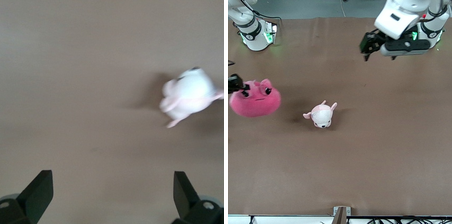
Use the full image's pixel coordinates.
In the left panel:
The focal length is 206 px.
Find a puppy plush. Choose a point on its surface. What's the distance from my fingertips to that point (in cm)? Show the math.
Where the fingertips would meet: pixel (113, 183), depth ≈ 16.4 cm
Puppy plush: pixel (190, 93), depth ≈ 49.4 cm
Forward = object depth - fingertip depth = 49.4 - 16.4 = 33.0 cm
Right of the fingertips ≈ 16.5 cm
Down from the fingertips ≈ -9.1 cm
Distance = sqrt(forward^2 + right^2 + down^2) = sqrt(33.0^2 + 16.5^2 + (-9.1)^2) = 38.0 cm
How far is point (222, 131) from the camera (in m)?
0.697
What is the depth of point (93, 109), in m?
0.628
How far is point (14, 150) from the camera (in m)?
0.614
